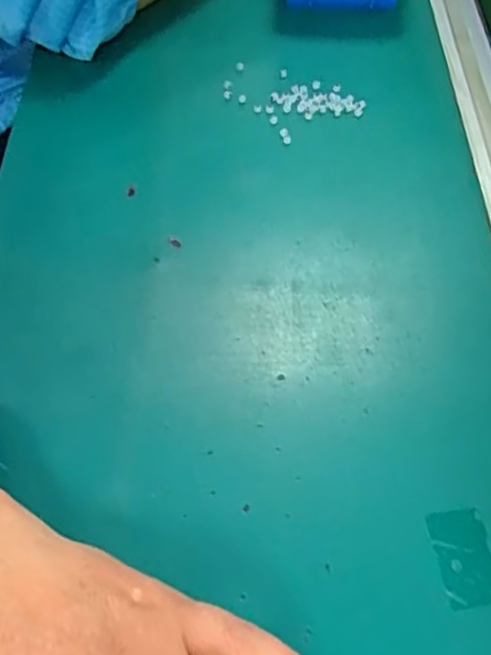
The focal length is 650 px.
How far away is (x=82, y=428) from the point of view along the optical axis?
0.323m

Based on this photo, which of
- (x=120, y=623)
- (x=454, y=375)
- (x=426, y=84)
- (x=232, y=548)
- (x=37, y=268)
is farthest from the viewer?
(x=426, y=84)

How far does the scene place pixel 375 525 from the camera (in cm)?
29.4

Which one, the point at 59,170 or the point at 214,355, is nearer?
the point at 214,355

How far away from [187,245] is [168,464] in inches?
5.21

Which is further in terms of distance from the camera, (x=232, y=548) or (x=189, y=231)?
(x=189, y=231)

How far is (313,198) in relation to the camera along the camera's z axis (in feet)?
1.317

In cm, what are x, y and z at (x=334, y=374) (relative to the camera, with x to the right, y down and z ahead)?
(4.5, 2.4, 33.4)

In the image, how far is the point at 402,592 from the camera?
0.921ft

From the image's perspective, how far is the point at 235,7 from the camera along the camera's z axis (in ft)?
1.688

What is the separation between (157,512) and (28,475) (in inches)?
2.59

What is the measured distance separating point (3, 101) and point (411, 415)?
50.7 cm

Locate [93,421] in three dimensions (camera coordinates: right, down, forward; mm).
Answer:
(-77, 47, 325)

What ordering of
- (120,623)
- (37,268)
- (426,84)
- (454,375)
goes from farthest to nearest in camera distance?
(426,84)
(37,268)
(454,375)
(120,623)

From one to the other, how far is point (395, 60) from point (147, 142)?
19.1cm

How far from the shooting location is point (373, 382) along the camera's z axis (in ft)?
1.092

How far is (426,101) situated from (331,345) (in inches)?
8.07

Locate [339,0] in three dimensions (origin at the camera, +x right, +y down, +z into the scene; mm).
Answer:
(72, -249, 491)

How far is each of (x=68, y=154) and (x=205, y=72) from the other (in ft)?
0.420

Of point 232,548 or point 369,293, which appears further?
point 369,293

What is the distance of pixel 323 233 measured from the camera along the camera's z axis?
384 mm

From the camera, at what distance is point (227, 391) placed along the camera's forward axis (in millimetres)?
329

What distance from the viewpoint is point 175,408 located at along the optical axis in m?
0.324
